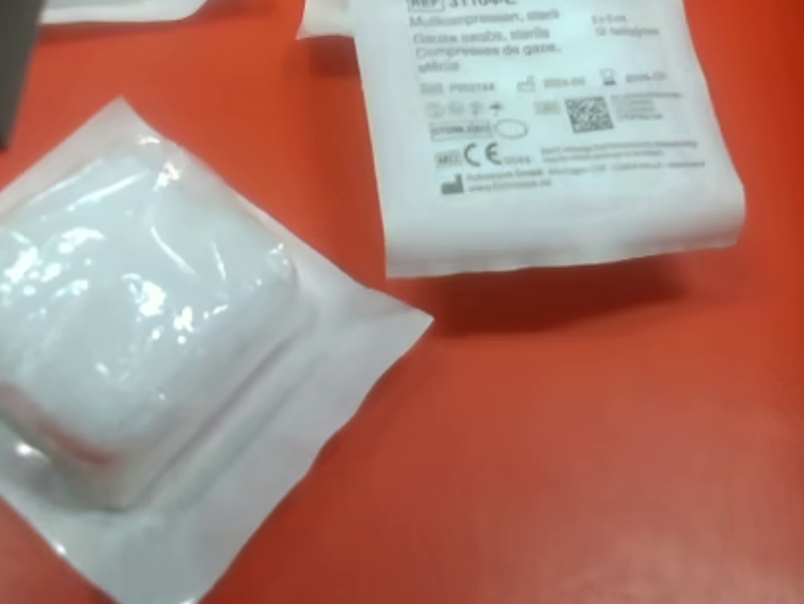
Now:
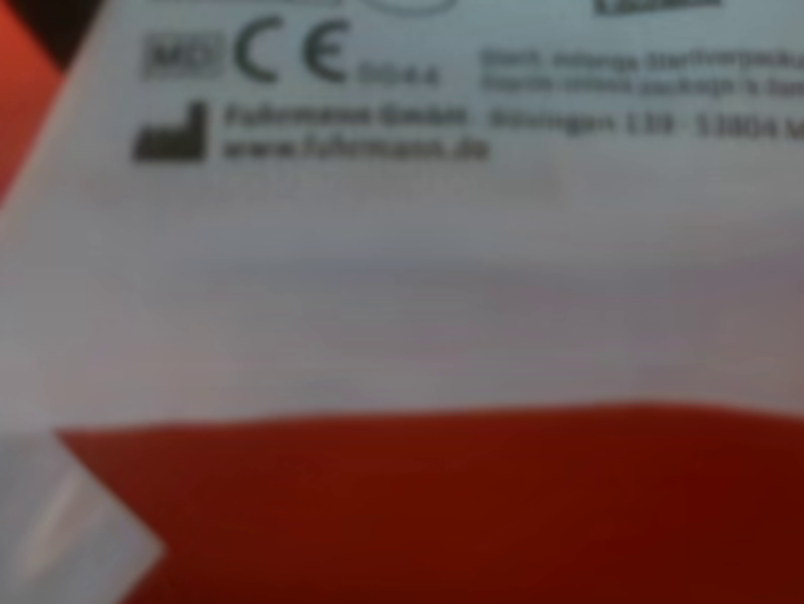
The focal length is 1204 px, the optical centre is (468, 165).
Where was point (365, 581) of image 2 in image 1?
[485, 332]
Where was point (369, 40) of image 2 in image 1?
[504, 148]
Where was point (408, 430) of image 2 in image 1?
[493, 282]
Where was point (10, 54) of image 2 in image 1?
[301, 132]
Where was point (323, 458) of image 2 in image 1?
[464, 292]
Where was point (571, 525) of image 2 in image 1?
[555, 312]
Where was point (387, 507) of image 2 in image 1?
[489, 308]
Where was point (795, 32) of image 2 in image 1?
[634, 140]
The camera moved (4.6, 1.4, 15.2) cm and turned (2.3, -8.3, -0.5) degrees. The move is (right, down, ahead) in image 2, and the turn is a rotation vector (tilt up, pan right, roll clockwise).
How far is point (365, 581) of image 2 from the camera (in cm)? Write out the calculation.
In image 1: (485, 332)
Lens distortion: small
Corrected for the turn = (485, 332) rotated by (-2.3, 8.3, 0.5) degrees = (660, 385)
Shift in x = 660 − 365 = 295 px
Pixels from centre = 660 − 468 = 192 px
Depth = (focal length × move right − pixels from centre × move ahead) / shift = (1204 × 4.6 − 192 × 15.2) / 295 = (5538.4 − 2918.4) / 295 = 2620 / 295 = 8.9 cm
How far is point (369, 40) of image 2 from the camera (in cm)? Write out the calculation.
In image 1: (504, 148)
Lens distortion: small
Corrected for the turn = (504, 148) rotated by (-2.3, 8.3, 0.5) degrees = (681, 198)
Shift in x = 681 − 369 = 312 px
Pixels from centre = 681 − 468 = 213 px
Depth = (focal length × move right − pixels from centre × move ahead) / shift = (1204 × 4.6 − 213 × 15.2) / 312 = (5538.4 − 3237.6) / 312 = 2300.8 / 312 = 7.4 cm
